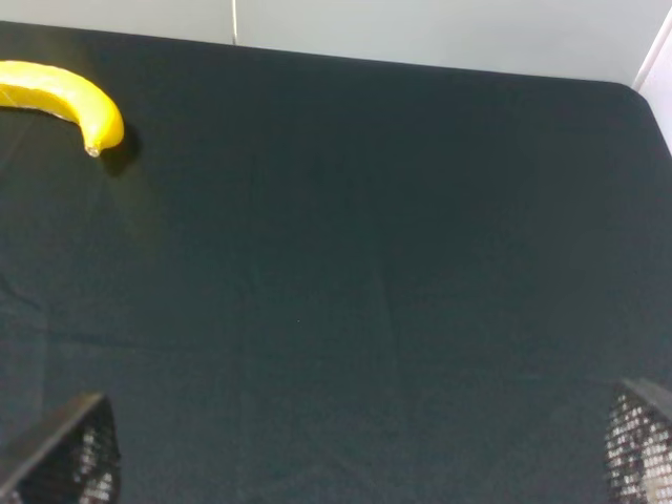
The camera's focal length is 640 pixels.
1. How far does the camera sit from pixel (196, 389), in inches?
15 inches
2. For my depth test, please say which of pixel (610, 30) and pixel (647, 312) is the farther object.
pixel (610, 30)
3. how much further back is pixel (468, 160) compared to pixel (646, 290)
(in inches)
3 inches
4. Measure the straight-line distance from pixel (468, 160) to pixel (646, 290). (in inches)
7 inches
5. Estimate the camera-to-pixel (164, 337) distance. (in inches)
16 inches
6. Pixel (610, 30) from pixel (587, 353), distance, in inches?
13 inches
